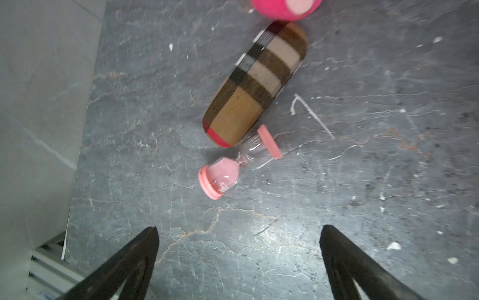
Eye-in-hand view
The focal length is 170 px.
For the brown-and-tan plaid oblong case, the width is 5.8 cm.
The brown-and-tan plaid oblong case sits 18.8 cm from the camera.
